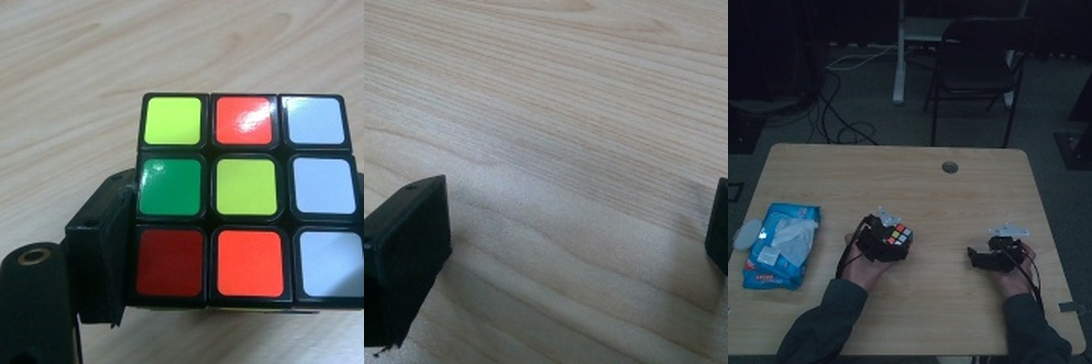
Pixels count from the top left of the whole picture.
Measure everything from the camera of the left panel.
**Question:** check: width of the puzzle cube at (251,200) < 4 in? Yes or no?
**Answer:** yes

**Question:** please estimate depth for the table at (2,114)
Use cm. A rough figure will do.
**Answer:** 19 cm

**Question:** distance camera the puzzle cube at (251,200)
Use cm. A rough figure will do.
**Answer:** 9 cm

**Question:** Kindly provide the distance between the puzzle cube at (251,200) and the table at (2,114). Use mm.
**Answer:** 171 mm

